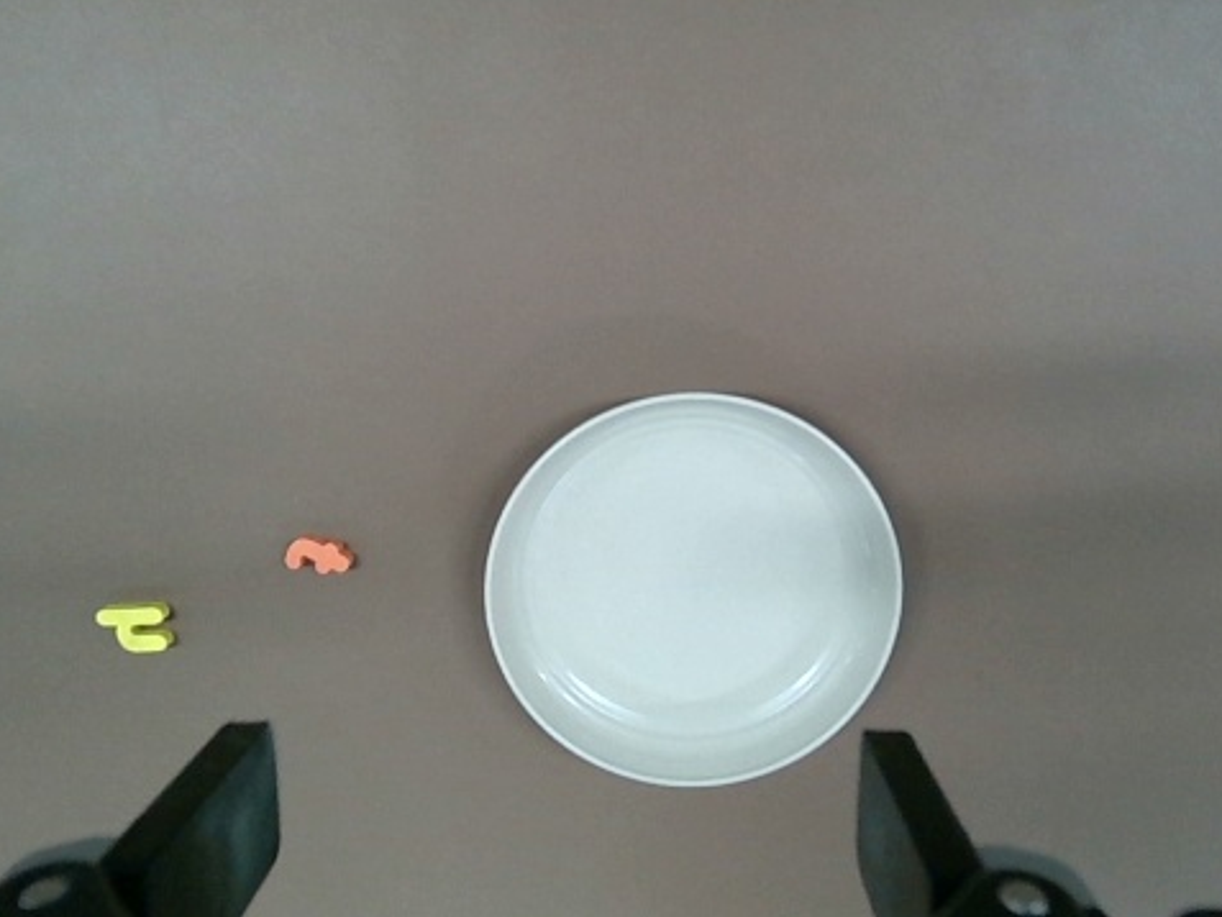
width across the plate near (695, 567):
198 mm
